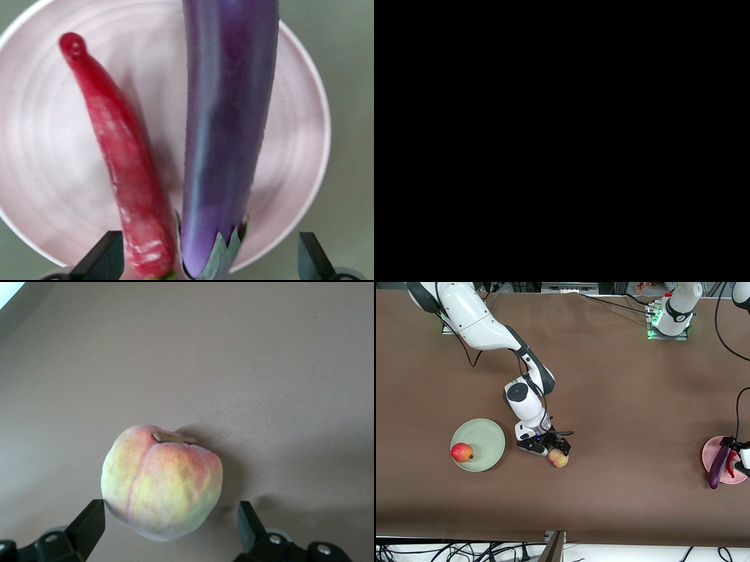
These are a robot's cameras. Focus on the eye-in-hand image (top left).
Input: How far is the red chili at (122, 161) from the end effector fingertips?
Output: 6.6 centimeters
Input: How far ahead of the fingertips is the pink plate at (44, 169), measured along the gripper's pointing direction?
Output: 2.1 centimeters
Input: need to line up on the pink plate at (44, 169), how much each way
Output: left by 10.5 centimeters; up by 3.4 centimeters
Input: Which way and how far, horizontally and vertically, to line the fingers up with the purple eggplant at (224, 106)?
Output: right by 0.8 centimeters; up by 7.4 centimeters
